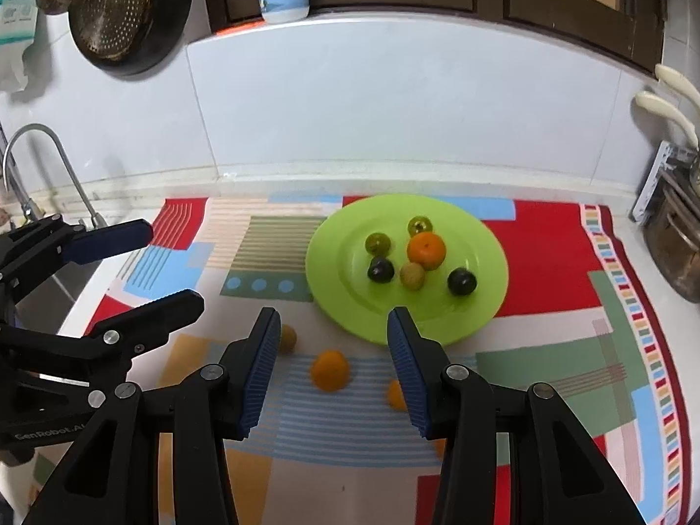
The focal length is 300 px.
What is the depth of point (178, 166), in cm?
42.6
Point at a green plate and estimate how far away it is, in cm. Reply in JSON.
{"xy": [360, 304], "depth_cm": 28.7}
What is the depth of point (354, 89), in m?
0.33
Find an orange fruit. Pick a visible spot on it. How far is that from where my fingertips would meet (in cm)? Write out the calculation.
Where the fingertips would meet: pixel (336, 317), depth ≈ 12.9 cm
Orange fruit: pixel (426, 248), depth ≈ 29.8 cm
Ahead = object depth - fingertip depth = 29.8 - 12.9 = 16.9 cm
Right of the fingertips ≈ 9.3 cm
Down from the fingertips ≈ -2.1 cm
Straight-line distance = √(ahead² + right² + down²) = √(16.9² + 9.3² + (-2.1)²) = 19.4 cm
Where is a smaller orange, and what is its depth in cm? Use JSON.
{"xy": [393, 399], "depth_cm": 20.5}
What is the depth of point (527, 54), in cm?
25.8
